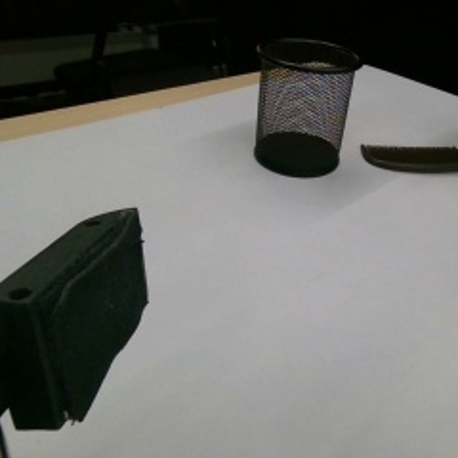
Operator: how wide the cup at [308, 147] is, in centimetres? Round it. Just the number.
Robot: 7
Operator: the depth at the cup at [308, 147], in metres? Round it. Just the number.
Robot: 0.36
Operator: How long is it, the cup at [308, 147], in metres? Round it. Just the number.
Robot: 0.13
